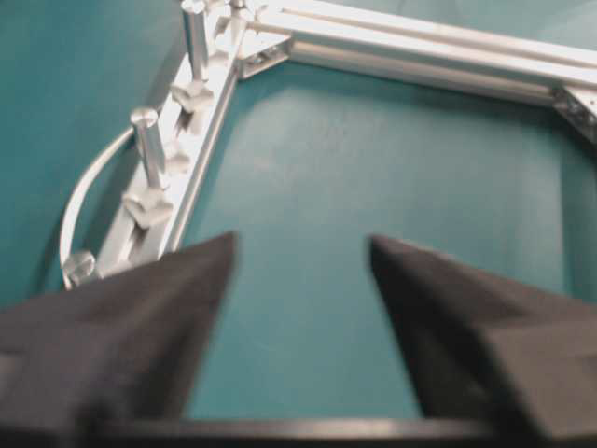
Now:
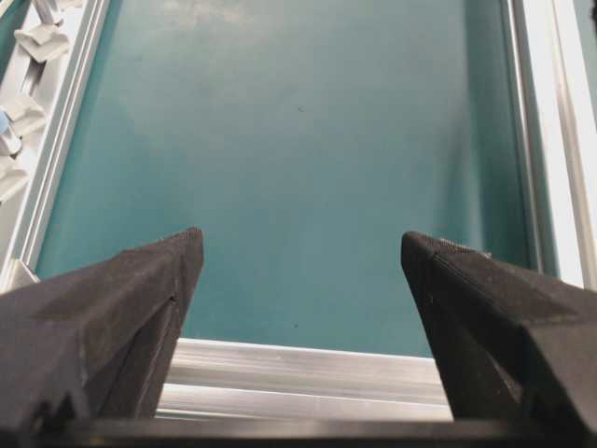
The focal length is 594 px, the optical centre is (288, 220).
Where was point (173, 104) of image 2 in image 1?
[264, 273]
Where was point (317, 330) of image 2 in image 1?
out of view
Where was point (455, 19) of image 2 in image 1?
[552, 207]
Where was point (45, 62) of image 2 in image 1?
[147, 226]
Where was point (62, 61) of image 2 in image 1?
[165, 228]
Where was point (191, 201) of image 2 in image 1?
[275, 384]
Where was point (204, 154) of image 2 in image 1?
[292, 332]
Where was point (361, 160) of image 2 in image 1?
hidden
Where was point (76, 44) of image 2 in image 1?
[179, 210]
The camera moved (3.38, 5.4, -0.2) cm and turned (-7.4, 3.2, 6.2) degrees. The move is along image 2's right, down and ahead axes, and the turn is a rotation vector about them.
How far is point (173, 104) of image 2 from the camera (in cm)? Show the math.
Match in image 1: (264, 273)
Lens distortion: small
With the camera's turn undone = (264, 273) rotated by (7.4, -3.2, -6.2) degrees = (233, 200)
Disparity in y = 200 - 104 = 96 px
Pixels from centre = 200 - 220 = -20 px
Depth = (focal length * move down - pixels from centre * move ahead) / disparity = (594 * 5.4 - (-20) * (-0.2)) / 96 = (3207.6 - 4) / 96 = 3203.6 / 96 = 33.4 cm
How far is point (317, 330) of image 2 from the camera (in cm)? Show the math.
Match in image 1: out of view, so can't triangulate
Depth: about 27.9 cm
